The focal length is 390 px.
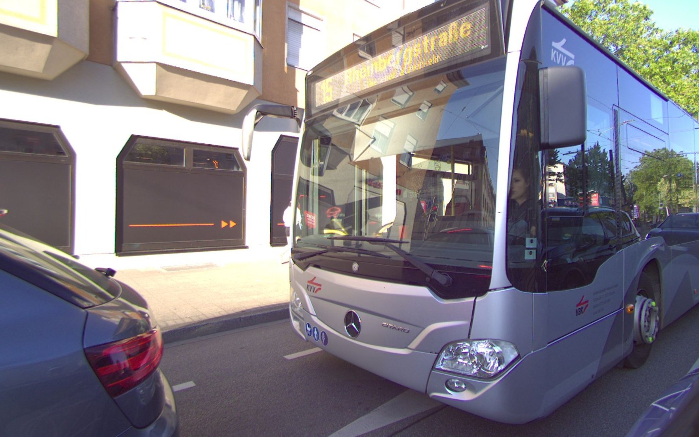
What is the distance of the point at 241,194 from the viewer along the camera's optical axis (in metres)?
9.98

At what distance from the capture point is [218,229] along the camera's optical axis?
9.61m

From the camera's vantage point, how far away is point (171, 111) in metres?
8.73

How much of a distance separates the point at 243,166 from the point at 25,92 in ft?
14.5

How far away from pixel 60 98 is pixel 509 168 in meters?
8.43

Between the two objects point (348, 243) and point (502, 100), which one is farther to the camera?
point (348, 243)

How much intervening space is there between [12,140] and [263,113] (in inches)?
259

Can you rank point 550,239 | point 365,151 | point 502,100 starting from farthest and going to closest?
point 365,151 → point 550,239 → point 502,100

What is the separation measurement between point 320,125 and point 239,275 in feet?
15.8

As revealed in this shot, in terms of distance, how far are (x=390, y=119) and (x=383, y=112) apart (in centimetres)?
19

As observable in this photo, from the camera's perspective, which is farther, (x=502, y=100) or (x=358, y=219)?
(x=358, y=219)

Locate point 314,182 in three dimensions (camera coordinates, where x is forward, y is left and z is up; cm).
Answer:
(419, 37, 37)

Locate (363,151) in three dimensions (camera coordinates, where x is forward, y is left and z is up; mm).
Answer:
(3471, -126, 575)

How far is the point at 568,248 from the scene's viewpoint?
10.8 ft

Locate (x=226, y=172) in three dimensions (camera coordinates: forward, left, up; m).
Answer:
(9.68, 3.04, 1.10)

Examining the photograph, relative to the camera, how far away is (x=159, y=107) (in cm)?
856

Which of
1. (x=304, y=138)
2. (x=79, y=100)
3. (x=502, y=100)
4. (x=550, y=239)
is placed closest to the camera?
(x=502, y=100)

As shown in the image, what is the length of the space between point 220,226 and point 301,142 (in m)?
6.31

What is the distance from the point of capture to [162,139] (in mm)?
8660

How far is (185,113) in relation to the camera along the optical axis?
351 inches

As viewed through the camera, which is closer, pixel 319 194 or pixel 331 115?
pixel 331 115

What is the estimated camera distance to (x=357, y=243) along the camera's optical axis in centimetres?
320

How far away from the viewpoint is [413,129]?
3.06 m
